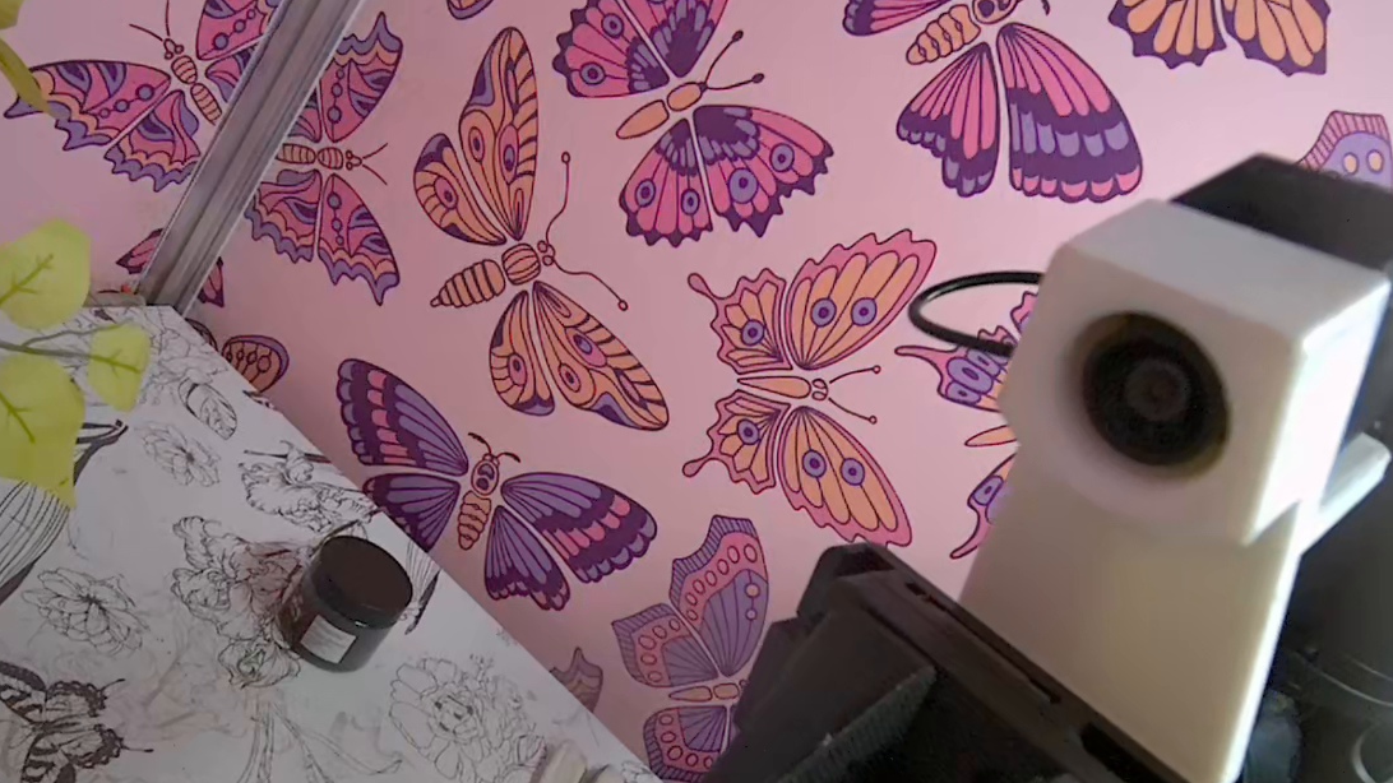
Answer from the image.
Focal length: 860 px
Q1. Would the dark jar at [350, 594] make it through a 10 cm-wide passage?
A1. Yep

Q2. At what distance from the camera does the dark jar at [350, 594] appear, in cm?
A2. 57 cm or so.

